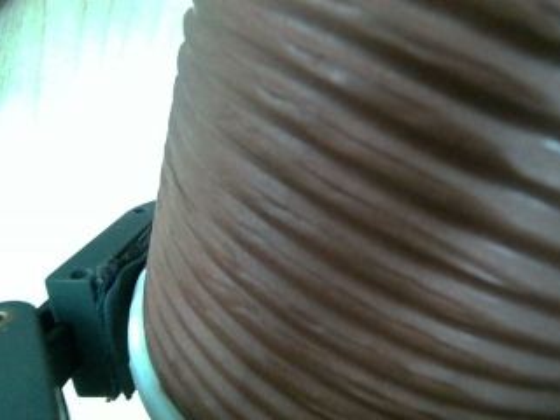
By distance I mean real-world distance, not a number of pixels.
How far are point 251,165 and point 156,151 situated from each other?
0.098 meters

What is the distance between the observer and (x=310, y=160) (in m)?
0.045

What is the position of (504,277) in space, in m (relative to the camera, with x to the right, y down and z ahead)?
(0.025, 0.008, 0.041)

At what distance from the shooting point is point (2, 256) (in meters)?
0.132

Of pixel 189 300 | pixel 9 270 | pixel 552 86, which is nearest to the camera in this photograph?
pixel 552 86

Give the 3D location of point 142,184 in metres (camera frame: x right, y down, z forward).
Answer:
(-0.047, -0.009, 0.136)

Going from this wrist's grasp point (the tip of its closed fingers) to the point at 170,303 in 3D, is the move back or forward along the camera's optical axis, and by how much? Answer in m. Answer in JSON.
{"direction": "back", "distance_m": 0.052}

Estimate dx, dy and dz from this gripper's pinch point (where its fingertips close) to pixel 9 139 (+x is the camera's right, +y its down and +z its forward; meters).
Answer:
(-0.110, -0.031, 0.022)

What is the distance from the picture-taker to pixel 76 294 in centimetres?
6.7

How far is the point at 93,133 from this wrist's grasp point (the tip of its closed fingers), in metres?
0.093

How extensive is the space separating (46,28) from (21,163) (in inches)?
1.86

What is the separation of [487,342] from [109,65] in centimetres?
14.3

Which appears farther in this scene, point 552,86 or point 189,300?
point 189,300

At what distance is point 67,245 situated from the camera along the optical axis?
13.3cm

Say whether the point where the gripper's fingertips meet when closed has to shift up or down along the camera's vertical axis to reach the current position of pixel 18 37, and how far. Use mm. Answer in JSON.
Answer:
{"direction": "up", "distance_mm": 66}

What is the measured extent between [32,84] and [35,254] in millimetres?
58

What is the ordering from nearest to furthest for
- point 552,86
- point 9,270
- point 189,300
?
point 552,86
point 189,300
point 9,270

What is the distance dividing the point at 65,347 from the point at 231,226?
0.040m

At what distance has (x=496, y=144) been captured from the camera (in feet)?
0.126

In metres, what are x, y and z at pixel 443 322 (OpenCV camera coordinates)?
(0.019, 0.013, 0.042)

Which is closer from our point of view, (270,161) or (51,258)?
(270,161)

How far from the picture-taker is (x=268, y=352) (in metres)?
0.050

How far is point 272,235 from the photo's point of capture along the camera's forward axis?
48mm

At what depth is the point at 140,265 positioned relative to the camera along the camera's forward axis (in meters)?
0.076

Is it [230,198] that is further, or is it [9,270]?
[9,270]

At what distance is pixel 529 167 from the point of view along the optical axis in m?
0.038
